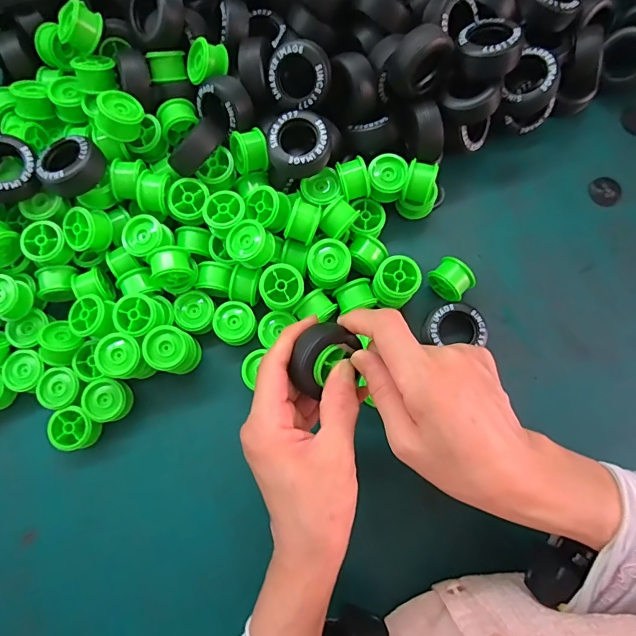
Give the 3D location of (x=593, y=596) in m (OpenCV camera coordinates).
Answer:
(0.162, 0.165, 0.264)

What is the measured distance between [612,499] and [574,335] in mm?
171

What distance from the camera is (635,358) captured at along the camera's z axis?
0.388 metres

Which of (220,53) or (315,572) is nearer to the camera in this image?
(315,572)

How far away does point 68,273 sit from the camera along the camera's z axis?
14.23 inches

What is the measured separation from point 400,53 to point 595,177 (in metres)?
0.221

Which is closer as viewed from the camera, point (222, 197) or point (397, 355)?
point (397, 355)

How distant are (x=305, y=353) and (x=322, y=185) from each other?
0.158 meters

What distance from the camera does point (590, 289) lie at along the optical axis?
1.292 ft

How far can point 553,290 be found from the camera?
1.290 ft

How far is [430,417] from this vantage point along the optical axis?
0.237 metres

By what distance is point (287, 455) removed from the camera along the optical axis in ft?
0.825

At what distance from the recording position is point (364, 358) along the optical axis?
0.899 ft

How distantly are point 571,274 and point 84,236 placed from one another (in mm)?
411

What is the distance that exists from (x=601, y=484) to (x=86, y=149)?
0.411 meters

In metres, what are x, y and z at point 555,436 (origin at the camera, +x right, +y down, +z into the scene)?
(0.202, 0.101, 0.381)

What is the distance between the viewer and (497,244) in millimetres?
400

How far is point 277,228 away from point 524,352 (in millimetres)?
239

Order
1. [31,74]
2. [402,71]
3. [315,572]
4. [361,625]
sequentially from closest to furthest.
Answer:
[315,572] → [361,625] → [402,71] → [31,74]

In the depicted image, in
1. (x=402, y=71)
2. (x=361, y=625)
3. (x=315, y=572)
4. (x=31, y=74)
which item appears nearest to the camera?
(x=315, y=572)

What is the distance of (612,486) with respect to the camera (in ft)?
0.849

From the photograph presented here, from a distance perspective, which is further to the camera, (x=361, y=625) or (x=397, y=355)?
(x=361, y=625)

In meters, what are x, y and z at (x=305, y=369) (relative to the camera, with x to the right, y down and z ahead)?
(-0.008, 0.032, 0.276)
